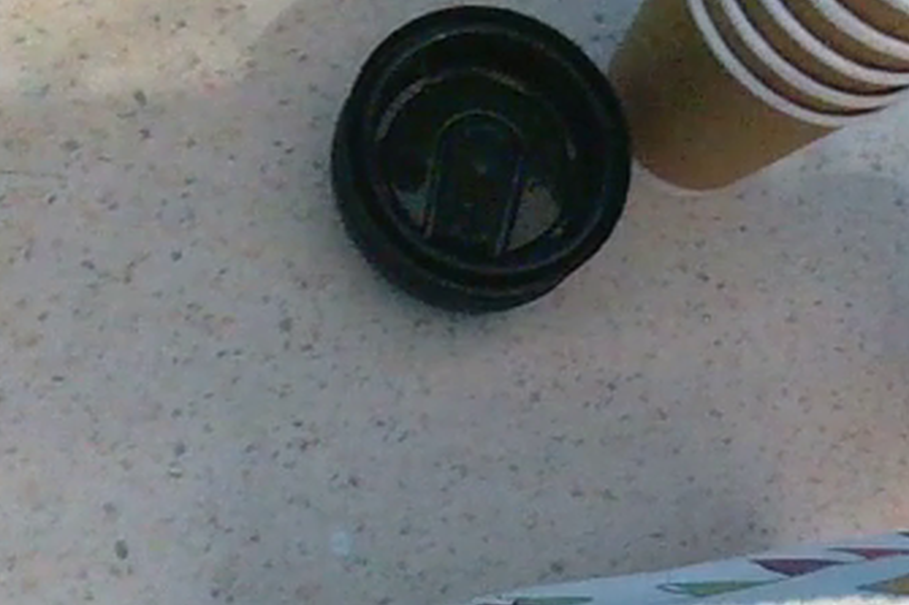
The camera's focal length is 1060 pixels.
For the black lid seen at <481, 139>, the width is 3.7in.
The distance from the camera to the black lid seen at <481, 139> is 13.4in.
